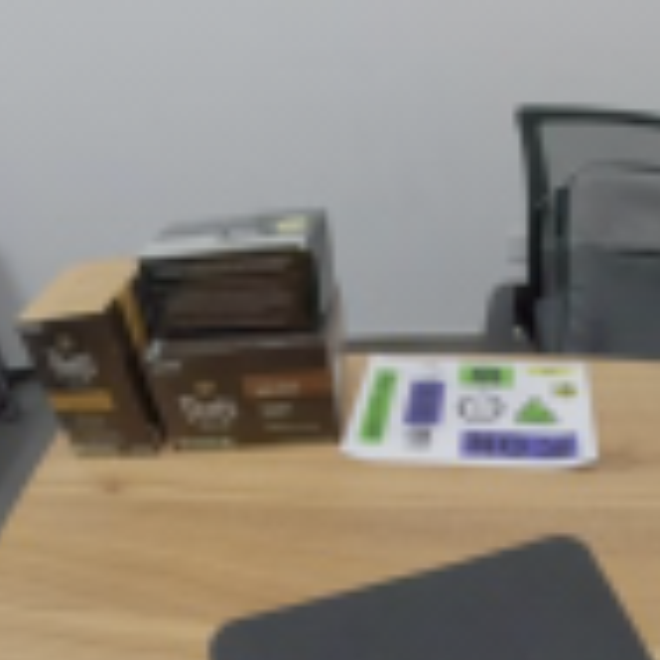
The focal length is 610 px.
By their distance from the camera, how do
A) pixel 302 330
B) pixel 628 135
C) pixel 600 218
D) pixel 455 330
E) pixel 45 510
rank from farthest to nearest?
pixel 455 330 → pixel 628 135 → pixel 600 218 → pixel 45 510 → pixel 302 330

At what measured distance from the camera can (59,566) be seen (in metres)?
0.42

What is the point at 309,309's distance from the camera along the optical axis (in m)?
0.44

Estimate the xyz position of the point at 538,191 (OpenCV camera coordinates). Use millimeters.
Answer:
(321, -238, 930)

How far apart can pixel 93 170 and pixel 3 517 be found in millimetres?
1061

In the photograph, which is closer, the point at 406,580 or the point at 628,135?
the point at 406,580

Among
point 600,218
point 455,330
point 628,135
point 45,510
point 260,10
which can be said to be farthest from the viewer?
point 455,330

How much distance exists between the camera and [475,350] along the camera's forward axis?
1835 millimetres

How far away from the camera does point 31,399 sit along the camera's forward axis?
2109mm

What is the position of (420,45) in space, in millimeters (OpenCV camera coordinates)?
(188, -745, 1425)

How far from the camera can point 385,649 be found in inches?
12.63

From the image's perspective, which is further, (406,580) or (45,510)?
(45,510)

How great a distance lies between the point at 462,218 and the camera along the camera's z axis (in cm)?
164.7

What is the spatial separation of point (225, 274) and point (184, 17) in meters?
1.38

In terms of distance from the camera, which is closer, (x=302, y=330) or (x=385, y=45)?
(x=302, y=330)

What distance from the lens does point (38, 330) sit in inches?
17.84

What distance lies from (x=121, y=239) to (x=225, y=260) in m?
1.56

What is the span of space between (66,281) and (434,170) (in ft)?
4.13

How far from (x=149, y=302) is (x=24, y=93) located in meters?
1.64

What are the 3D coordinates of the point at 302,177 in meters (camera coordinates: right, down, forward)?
(-0.088, -0.431, 1.668)

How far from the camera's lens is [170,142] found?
1669 millimetres

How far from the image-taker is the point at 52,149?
171.7cm

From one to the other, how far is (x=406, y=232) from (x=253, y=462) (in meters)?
1.30
